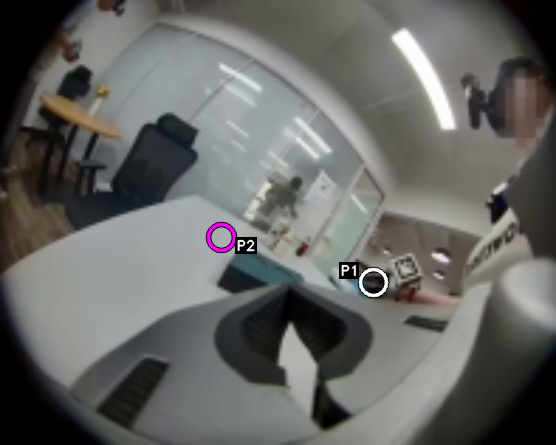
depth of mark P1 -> ~0.295 m
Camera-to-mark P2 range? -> ~0.500 m
